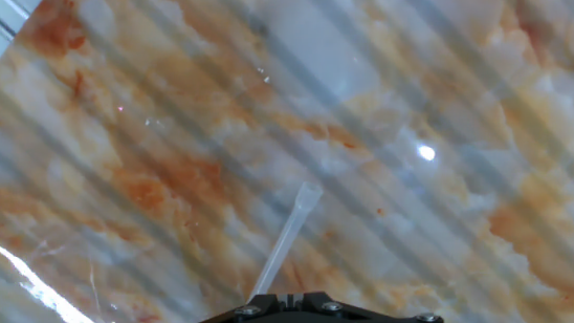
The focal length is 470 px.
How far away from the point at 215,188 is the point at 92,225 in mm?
102

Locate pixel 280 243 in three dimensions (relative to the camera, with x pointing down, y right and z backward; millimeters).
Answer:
(61, -5, -349)

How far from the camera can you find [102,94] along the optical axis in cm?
33.1

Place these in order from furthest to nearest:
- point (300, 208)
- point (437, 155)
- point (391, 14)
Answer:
point (300, 208) → point (437, 155) → point (391, 14)

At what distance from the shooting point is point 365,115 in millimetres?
314

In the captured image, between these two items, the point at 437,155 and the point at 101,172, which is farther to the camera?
the point at 101,172

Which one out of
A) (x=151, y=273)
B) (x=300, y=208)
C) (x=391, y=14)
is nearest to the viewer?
(x=391, y=14)

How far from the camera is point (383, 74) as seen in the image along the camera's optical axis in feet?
1.002

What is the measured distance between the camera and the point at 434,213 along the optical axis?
1.078 ft

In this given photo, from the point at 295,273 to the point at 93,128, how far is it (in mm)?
180

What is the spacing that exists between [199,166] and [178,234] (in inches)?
2.27

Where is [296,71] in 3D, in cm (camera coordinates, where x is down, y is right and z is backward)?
(-5.9, 0.7, -31.1)

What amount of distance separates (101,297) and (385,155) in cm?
25.1

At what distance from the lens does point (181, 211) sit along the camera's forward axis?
350mm

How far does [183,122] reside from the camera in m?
0.330

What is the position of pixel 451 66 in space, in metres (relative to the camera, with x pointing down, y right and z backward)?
(-0.060, 0.104, -0.300)

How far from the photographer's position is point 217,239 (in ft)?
1.159

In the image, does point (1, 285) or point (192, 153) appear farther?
point (1, 285)

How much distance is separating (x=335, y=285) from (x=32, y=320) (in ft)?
0.831

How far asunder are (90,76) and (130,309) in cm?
18.5

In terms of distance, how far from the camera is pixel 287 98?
31.7 cm

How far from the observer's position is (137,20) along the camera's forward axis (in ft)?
1.029
